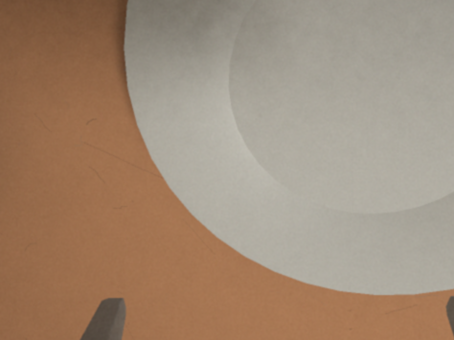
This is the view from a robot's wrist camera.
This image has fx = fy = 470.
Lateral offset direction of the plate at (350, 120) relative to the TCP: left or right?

right

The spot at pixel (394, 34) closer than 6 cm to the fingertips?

No

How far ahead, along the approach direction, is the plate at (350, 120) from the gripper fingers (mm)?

120

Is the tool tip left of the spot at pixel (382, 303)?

Yes

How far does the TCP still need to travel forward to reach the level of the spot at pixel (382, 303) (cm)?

10.6

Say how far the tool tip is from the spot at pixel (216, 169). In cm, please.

14.0

